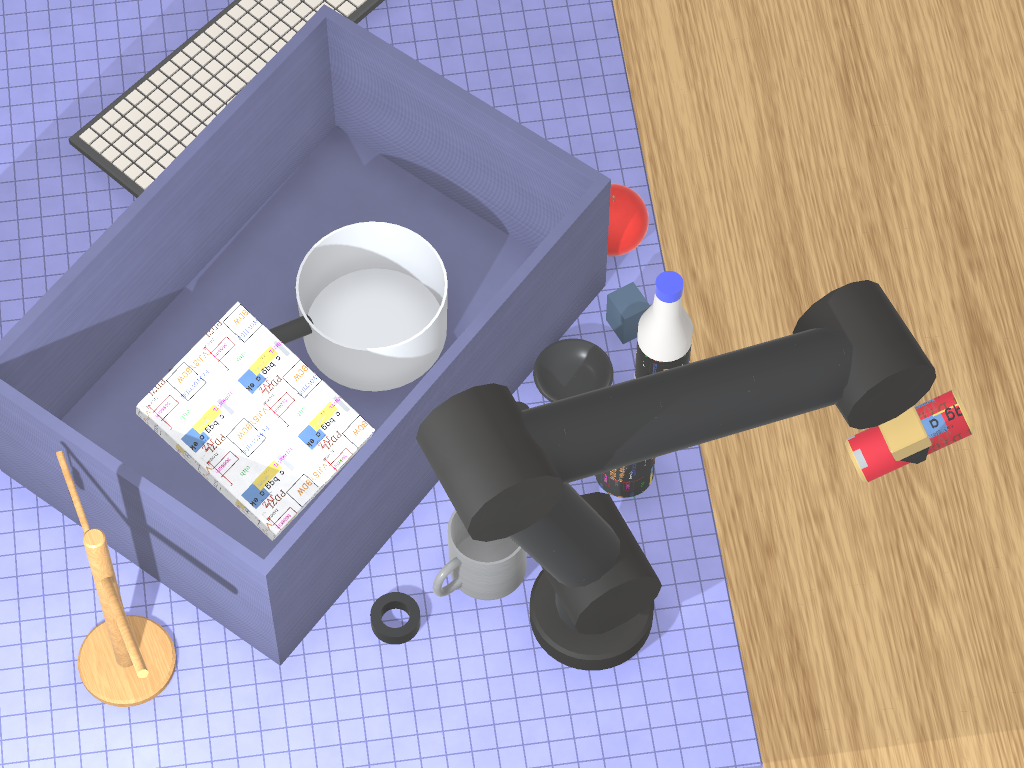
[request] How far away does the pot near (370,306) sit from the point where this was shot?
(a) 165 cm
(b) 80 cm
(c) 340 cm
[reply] (c) 340 cm
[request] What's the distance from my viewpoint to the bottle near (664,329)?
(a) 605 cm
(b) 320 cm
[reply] (b) 320 cm
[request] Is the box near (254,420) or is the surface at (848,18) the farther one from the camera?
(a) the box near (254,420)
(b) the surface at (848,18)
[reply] (b) the surface at (848,18)
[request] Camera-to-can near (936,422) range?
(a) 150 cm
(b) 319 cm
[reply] (b) 319 cm
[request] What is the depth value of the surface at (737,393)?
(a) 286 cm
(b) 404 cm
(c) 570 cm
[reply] (a) 286 cm
